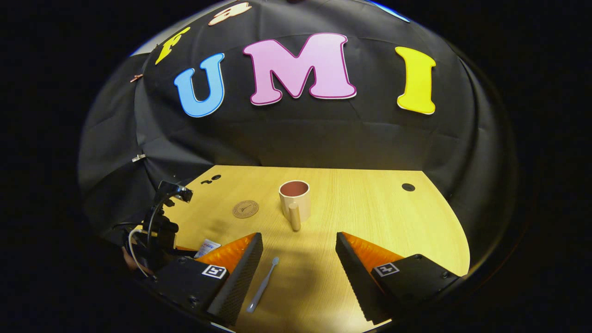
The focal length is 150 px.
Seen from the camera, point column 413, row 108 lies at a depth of 35 centimetres.
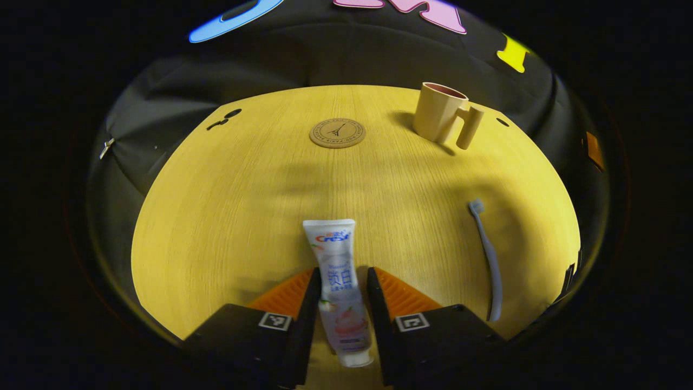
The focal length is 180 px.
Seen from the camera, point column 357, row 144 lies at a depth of 25 centimetres.
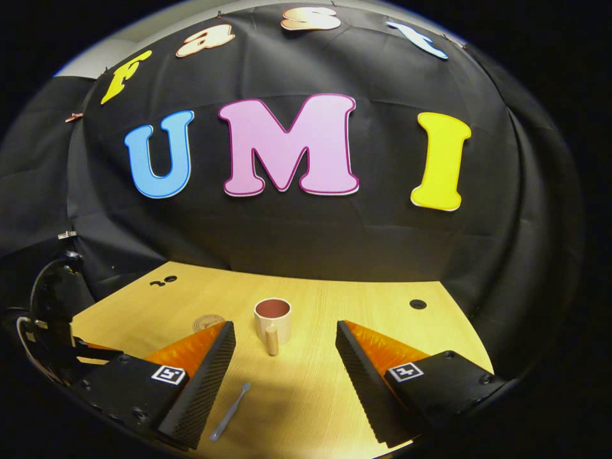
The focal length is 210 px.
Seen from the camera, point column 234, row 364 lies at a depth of 30 centimetres.
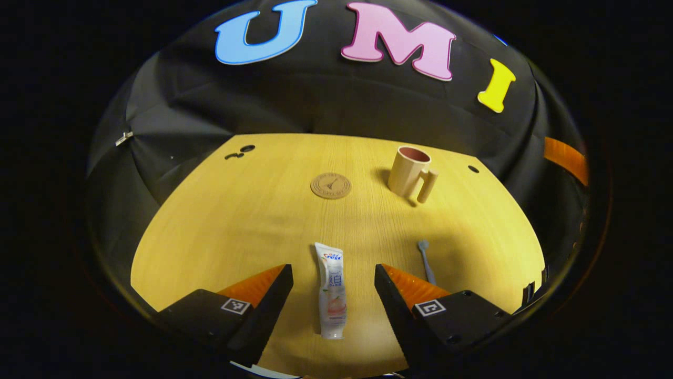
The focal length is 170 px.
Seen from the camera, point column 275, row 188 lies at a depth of 35 centimetres.
